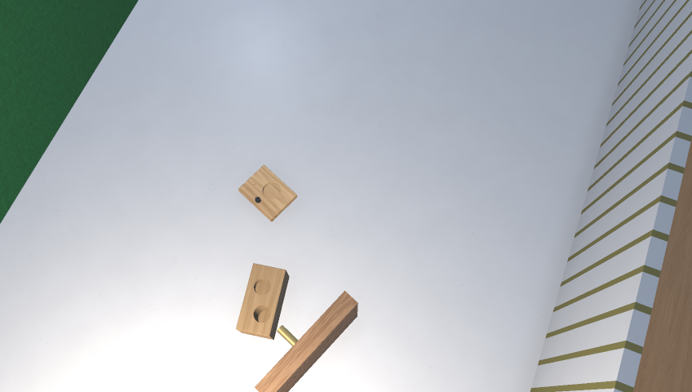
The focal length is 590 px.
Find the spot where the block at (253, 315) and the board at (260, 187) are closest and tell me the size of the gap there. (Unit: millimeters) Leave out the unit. 92
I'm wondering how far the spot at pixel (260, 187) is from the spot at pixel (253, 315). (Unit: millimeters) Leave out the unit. 246
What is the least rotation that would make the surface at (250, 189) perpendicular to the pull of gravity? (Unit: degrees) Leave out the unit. 1
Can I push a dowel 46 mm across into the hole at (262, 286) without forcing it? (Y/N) N
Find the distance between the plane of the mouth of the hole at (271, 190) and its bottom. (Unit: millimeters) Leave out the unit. 7
